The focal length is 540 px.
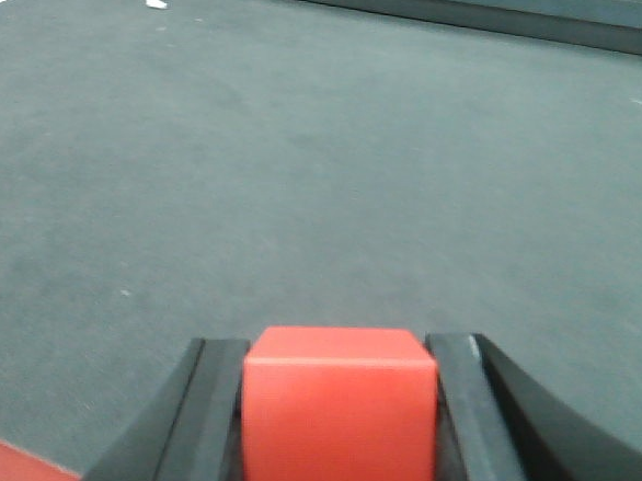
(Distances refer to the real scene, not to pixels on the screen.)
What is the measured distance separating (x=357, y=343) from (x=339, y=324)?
0.331m

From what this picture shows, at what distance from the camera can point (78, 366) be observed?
39.8cm

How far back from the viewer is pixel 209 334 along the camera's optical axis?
423 mm

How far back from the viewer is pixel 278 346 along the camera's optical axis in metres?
0.104

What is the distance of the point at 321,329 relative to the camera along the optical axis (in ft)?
0.381

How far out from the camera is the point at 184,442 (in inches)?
3.33

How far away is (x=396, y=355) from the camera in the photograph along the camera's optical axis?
100 mm

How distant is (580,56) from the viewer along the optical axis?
2.759 ft

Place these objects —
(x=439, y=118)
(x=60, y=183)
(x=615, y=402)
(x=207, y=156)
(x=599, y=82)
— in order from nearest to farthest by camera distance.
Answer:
(x=615, y=402) → (x=60, y=183) → (x=207, y=156) → (x=439, y=118) → (x=599, y=82)

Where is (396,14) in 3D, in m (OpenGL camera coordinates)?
(0.134, 0.402, -0.955)

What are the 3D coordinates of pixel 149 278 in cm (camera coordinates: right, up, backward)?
(-14.6, -3.3, -46.7)

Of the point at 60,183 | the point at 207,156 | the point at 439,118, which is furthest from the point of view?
the point at 439,118

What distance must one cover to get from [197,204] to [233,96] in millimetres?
233

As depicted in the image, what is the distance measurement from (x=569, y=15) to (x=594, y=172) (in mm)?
383

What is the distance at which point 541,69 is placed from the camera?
0.804 m

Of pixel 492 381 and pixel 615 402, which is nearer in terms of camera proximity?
pixel 492 381

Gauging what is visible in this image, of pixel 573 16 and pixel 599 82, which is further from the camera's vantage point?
pixel 573 16

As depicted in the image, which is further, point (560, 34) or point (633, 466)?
point (560, 34)

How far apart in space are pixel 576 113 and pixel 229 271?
514 millimetres

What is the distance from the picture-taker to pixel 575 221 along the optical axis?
54.0 centimetres

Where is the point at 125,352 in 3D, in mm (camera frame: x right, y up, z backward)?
(-144, -83, -409)

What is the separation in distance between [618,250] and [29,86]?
0.734 m

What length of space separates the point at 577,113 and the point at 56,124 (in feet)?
2.155
